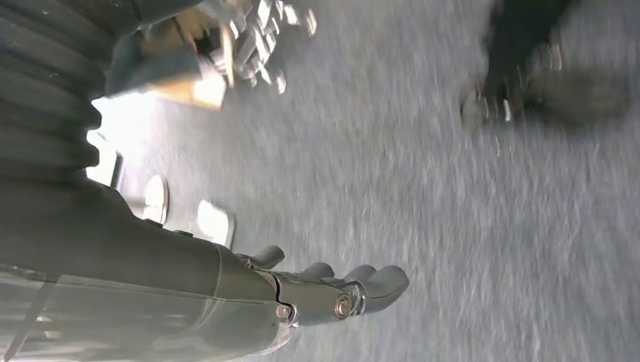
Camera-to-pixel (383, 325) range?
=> The camera is 27.3 inches from pixel (383, 325).
